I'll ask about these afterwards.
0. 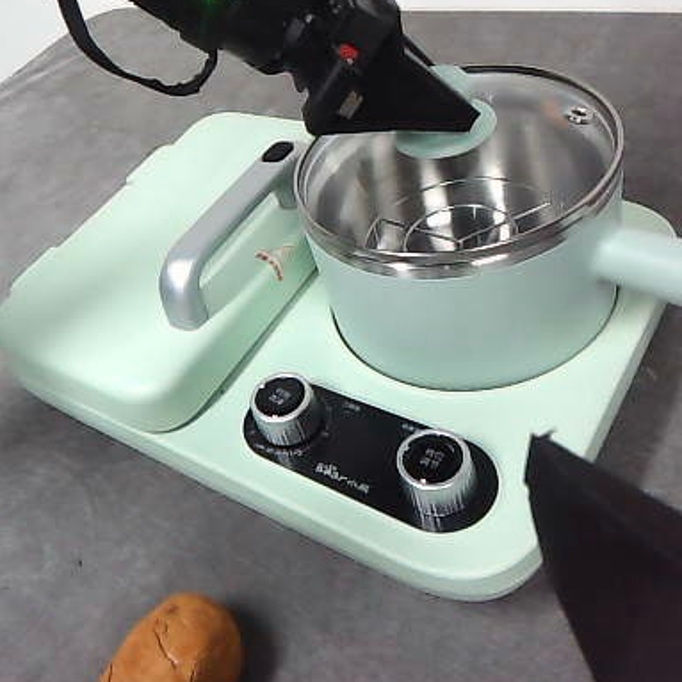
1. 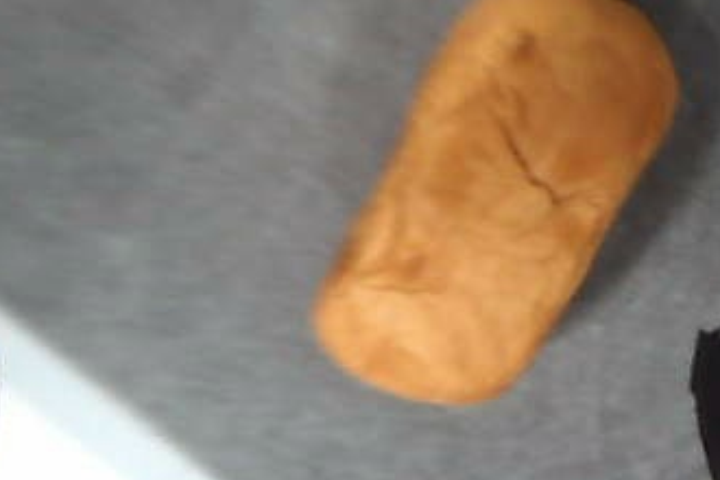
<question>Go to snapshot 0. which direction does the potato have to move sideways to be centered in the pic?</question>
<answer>right</answer>
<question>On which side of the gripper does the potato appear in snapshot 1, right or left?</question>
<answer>right</answer>
